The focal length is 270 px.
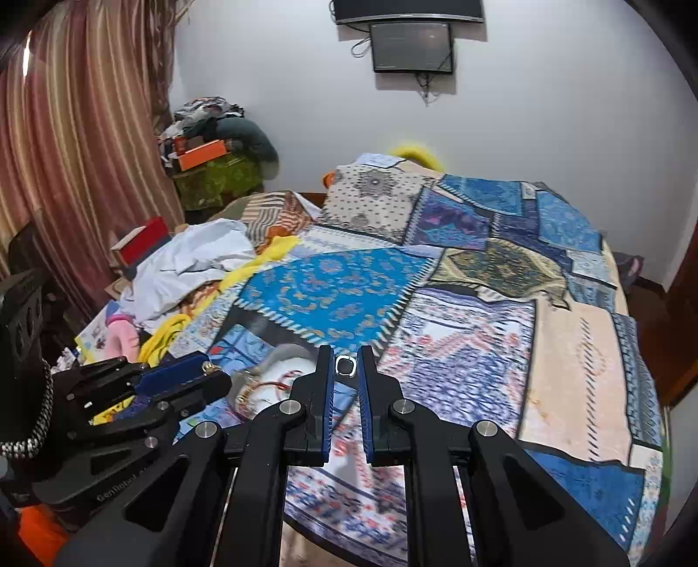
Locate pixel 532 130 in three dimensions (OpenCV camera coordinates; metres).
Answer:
(0.966, -0.796, 0.915)

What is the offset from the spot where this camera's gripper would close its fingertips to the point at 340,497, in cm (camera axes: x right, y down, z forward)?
(0.0, 11.1, 2.0)

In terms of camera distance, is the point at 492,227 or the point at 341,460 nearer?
the point at 341,460

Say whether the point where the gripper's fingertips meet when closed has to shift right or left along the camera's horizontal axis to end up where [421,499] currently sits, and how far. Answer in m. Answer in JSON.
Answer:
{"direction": "right", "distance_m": 0.017}

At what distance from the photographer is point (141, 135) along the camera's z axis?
1183mm

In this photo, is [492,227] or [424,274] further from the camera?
[492,227]

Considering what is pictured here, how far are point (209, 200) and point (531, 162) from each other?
1843 millimetres

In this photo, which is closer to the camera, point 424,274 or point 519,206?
point 424,274

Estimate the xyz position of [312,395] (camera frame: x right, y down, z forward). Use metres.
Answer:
(-0.009, 0.036, 0.086)

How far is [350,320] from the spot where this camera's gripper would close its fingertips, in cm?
20.7

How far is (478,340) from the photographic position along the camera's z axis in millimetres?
256

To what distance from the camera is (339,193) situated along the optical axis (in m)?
0.649

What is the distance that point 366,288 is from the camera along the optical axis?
1.201 feet

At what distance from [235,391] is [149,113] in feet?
6.554

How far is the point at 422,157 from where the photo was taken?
4.182ft

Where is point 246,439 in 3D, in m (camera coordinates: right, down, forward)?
(-0.026, 0.042, 0.064)

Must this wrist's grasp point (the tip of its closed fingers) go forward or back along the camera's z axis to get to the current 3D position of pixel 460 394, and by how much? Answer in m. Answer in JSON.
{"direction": "forward", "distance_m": 0.073}

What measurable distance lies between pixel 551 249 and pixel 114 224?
2.072m

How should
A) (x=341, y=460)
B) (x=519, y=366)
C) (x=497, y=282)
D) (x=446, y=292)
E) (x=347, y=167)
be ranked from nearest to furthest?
(x=341, y=460) < (x=519, y=366) < (x=446, y=292) < (x=497, y=282) < (x=347, y=167)

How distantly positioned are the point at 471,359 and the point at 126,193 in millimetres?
1938

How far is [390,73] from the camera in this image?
1.034 m

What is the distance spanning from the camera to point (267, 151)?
150.9 centimetres

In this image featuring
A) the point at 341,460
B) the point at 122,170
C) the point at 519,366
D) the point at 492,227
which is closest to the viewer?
the point at 341,460

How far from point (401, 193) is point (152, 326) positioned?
720 millimetres

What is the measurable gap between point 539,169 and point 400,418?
1.561 m

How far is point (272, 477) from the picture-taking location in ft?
0.168

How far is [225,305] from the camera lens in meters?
0.378
